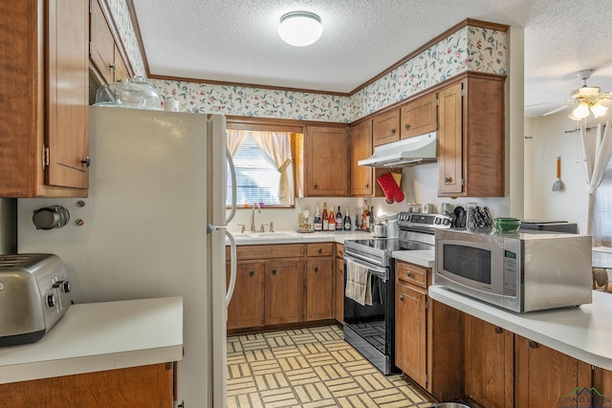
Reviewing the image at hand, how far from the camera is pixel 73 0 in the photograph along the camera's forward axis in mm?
1245

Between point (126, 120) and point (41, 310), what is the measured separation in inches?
31.6

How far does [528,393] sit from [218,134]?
75.1 inches

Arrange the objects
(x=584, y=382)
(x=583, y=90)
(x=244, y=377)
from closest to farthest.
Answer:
(x=584, y=382)
(x=244, y=377)
(x=583, y=90)

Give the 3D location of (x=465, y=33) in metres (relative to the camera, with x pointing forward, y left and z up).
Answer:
(2.52, -1.10, 1.17)

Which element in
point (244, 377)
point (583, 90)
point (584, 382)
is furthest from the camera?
point (583, 90)

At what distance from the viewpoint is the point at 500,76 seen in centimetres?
261

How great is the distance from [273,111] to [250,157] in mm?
594

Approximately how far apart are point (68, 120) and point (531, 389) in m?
2.23

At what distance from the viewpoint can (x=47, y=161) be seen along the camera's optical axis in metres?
1.01

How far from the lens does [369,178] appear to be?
3.83 m

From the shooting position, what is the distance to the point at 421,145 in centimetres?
292

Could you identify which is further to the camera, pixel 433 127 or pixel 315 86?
pixel 315 86

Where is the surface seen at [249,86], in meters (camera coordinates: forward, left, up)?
(3.92, 0.61, 1.26)

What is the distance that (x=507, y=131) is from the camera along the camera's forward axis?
2615 mm

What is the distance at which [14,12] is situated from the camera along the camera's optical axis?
0.92 metres

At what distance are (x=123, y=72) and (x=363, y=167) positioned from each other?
2.44 meters

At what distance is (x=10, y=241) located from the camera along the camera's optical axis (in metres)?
1.42

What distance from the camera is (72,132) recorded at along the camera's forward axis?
1226 mm

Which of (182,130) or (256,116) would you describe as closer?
(182,130)

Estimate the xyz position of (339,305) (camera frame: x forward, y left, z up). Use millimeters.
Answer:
(3660, -340, -1014)

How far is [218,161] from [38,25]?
823 mm
